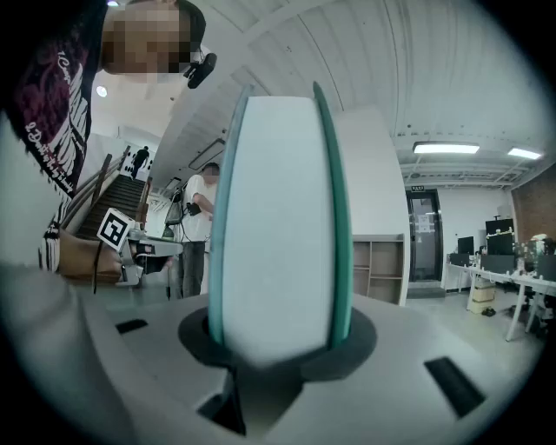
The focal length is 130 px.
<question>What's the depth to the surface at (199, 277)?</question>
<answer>I'd say 1.194 m.</answer>
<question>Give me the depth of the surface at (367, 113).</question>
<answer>Looks like 1.110 m.</answer>
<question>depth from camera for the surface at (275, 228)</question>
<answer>Somewhere near 0.061 m.</answer>
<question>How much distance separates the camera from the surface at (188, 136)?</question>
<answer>Depth: 1.796 m.</answer>
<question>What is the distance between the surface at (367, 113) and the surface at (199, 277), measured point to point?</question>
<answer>Just about 2.653 m.</answer>
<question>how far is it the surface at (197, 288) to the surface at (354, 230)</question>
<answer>The distance is about 1.644 m.</answer>
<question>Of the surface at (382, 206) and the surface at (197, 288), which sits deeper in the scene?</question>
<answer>The surface at (197, 288) is farther.</answer>
